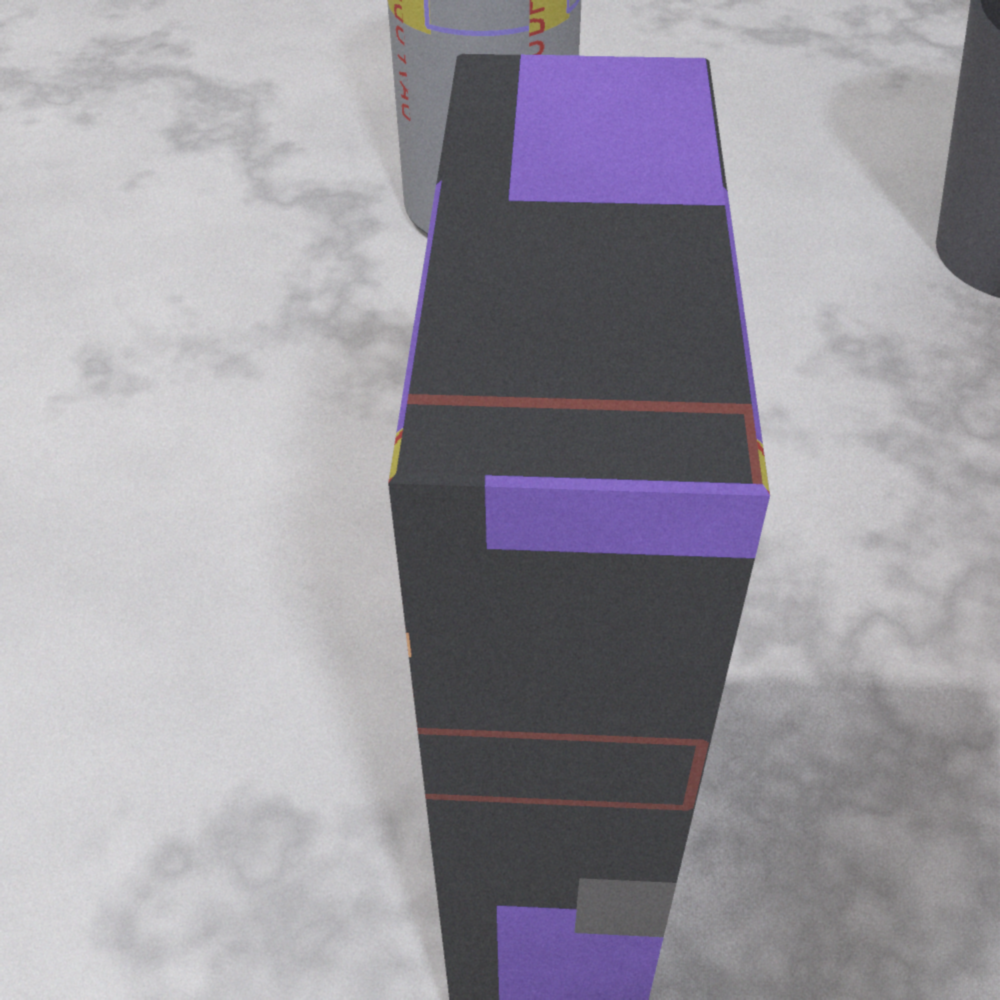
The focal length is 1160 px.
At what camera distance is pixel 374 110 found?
509 millimetres

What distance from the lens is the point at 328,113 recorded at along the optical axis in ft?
1.664

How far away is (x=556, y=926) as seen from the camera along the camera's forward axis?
201mm

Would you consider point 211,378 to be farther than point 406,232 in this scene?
No

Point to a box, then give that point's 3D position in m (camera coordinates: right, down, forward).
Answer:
(572, 511), at (0.008, 0.001, 0.121)

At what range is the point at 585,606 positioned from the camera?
133 mm

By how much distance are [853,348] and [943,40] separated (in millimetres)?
238

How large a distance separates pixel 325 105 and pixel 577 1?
0.163m

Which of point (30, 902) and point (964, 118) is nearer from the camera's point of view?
point (30, 902)

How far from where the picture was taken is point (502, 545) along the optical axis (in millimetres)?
126

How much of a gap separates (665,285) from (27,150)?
430 mm

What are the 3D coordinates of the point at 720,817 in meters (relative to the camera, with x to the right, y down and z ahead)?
(0.054, 0.077, 0.283)

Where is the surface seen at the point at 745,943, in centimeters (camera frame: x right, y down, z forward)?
(5.5, 10.0, 26.2)

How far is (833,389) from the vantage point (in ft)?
1.264

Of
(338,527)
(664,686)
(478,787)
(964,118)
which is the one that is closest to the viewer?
(664,686)

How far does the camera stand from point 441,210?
0.494 feet

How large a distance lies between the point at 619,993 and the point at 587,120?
16.0cm

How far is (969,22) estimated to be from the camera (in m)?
0.374
